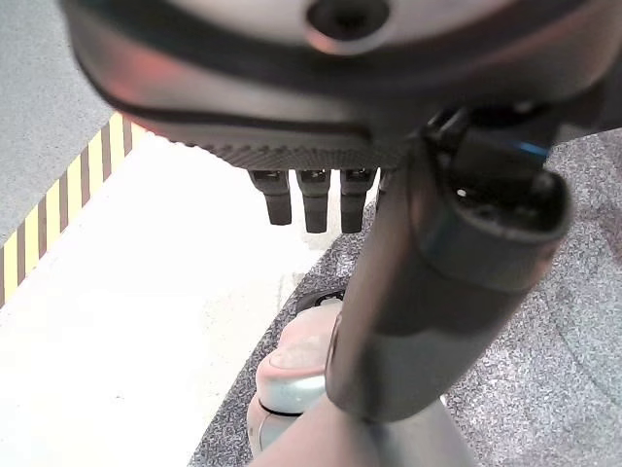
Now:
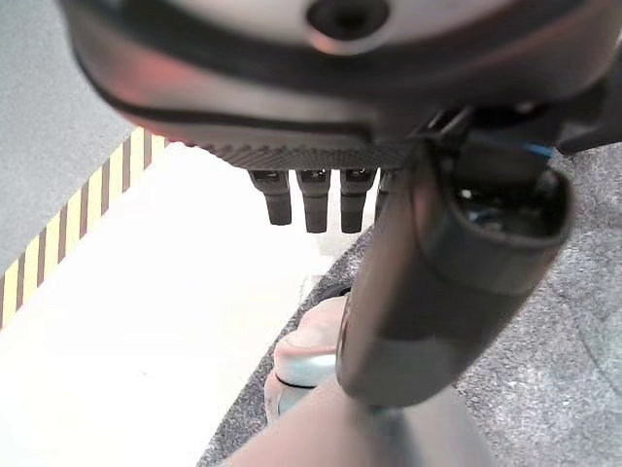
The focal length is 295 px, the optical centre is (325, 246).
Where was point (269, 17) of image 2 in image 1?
on the gripper
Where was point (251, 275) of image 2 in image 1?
[224, 287]
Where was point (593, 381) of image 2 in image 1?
[572, 374]
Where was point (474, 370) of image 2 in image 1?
hidden
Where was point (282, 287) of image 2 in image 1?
[257, 297]
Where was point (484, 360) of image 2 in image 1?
hidden
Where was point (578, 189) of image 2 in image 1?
hidden
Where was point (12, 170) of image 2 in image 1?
out of view
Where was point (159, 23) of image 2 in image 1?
on the gripper
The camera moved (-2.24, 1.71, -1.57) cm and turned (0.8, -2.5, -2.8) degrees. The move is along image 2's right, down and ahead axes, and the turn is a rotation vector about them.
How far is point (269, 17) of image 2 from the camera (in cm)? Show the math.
Same point in image 1: it moves with the camera, so can't triangulate
Estimated depth ≈ 4.3 cm
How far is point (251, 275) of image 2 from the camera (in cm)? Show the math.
Same point in image 1: (224, 287)
Lens distortion: small
Corrected for the turn = (224, 287) rotated by (-0.8, 2.5, 2.8) degrees = (236, 286)
Disparity in x = 236 - 251 = -15 px
Pixels from centre = 236 - 325 = -89 px
Depth = (focal length · move right - pixels from centre · move ahead) / disparity = (295 · (-2.24) - (-89) · (-1.57)) / (-15) = (-660.8 - 139.73) / (-15) = -800.53 / (-15) = 53.4 cm
